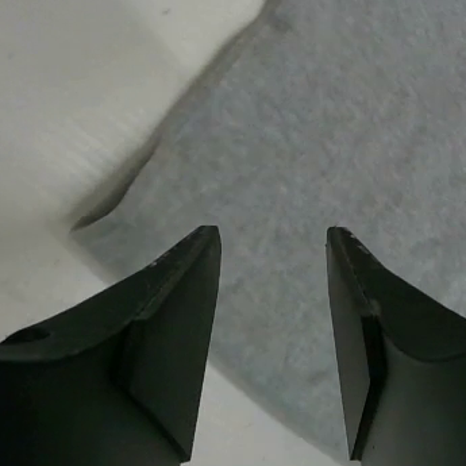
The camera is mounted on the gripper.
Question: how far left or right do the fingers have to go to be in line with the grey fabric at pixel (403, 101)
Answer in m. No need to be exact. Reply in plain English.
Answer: The lateral shift required before the jaws line up with the grey fabric at pixel (403, 101) is 0.07 meters to the right.

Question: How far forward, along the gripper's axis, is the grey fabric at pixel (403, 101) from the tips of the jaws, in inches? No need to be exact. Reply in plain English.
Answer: Along where the gripper points, the separation between its tips and the grey fabric at pixel (403, 101) is 6 inches.

